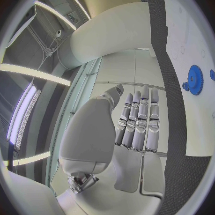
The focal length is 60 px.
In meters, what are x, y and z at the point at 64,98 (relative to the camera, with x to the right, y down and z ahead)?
(-1.153, -0.200, 1.458)

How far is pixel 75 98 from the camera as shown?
1.809 metres

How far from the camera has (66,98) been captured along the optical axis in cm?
148.9

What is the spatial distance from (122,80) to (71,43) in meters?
1.374

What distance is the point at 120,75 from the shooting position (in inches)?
47.98

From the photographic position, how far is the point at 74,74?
5.837 feet

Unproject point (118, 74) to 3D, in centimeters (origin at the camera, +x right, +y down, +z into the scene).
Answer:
(22.1, -55.3, 124.4)

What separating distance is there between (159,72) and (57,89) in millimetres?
2525

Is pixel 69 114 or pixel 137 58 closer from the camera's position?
pixel 137 58

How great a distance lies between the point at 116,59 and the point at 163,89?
1.175m

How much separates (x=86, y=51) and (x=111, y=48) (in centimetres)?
58.2

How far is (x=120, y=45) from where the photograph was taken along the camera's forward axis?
3.420 ft

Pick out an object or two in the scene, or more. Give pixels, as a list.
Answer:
- blue gear (195, 79)
- board (191, 28)

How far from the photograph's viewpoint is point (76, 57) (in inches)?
53.03

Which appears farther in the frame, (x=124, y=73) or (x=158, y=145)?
(x=124, y=73)

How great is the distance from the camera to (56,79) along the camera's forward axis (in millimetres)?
999

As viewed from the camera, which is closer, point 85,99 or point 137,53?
point 137,53

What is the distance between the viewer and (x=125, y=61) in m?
1.303
